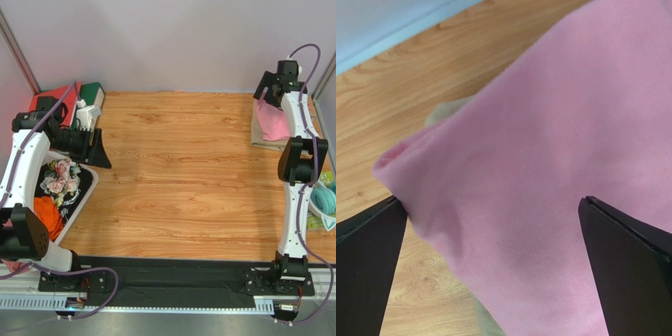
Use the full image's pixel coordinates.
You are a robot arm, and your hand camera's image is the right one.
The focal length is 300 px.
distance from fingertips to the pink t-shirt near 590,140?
0.071 meters
